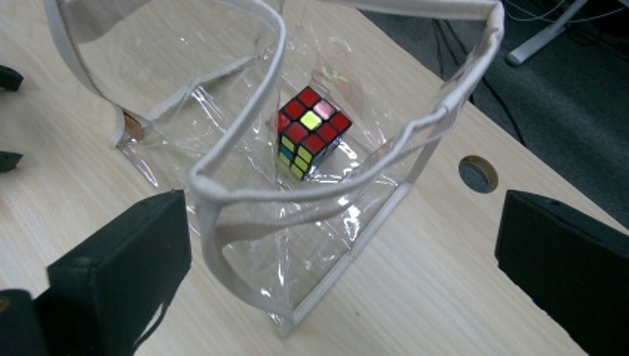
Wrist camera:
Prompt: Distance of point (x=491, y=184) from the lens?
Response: About 15.0 inches.

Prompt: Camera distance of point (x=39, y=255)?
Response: Approximately 10.5 inches.

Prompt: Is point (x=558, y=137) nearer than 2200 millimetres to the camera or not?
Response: Yep

